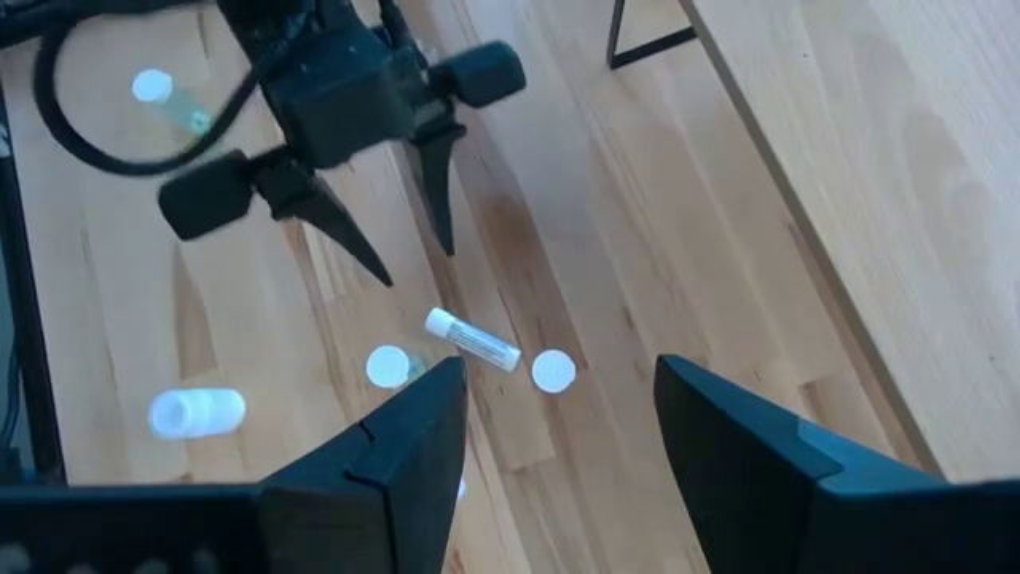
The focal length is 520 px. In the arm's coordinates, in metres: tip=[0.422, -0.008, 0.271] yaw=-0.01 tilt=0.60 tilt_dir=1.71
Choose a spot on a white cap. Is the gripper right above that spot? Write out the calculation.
White cap: at (553, 372)
Going straight down, the gripper lands at: (573, 401)
Gap right in the picture ≈ -0.014 m
Gap up in the picture ≈ 0.021 m
Picture right, in the arm's axes = (cos(yaw), sin(yaw)) = (cos(-0.01), sin(-0.01)) = (1.000, -0.010)
Picture up, in the arm's axes = (-sin(yaw), cos(yaw)) = (0.010, 1.000)
Move = gap right * picture right + gap up * picture up = -0.014 * (1.000, -0.010) + 0.021 * (0.010, 1.000) = (-0.014, 0.021) m
New position = tip + move = (0.422, -0.008) + (-0.014, 0.021) = (0.408, 0.013) m
Distance to move = sqrt((-0.014)^2 + 0.021^2) = 0.025 m
Lined up (within 0.02 m)? 0.025 >= 0.02, so no
